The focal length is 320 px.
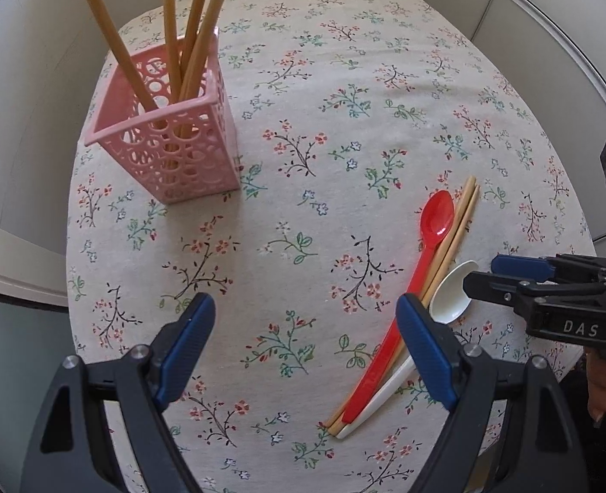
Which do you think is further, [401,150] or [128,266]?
[401,150]

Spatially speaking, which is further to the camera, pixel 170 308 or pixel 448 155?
pixel 448 155

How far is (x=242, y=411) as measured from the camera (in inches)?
6.16

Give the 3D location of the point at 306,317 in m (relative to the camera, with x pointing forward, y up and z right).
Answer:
(0.175, -0.047, 0.003)

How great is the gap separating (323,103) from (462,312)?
21.1cm

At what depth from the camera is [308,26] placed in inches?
10.18

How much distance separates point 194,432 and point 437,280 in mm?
212

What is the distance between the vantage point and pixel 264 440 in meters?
0.151

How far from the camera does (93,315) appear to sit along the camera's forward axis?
0.165 meters

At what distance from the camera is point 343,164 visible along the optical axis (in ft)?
0.665

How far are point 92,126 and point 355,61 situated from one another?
0.267 meters

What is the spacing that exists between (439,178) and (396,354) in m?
0.147

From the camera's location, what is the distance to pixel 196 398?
6.17 inches

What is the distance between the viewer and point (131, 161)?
127 mm

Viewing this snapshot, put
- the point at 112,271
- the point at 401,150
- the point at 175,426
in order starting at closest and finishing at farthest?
the point at 175,426
the point at 112,271
the point at 401,150

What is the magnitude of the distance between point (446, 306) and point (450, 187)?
10.2 centimetres

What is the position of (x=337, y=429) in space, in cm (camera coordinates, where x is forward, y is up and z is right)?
(15.0, -12.5, 2.3)

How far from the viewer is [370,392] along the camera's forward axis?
0.153m

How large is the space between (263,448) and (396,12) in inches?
21.81

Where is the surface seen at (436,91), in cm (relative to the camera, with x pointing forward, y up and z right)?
(22.8, 16.7, 14.8)

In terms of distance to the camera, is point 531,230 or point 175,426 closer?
point 175,426

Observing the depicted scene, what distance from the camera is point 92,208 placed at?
18.7 cm

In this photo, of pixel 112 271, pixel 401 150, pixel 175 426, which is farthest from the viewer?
pixel 401 150
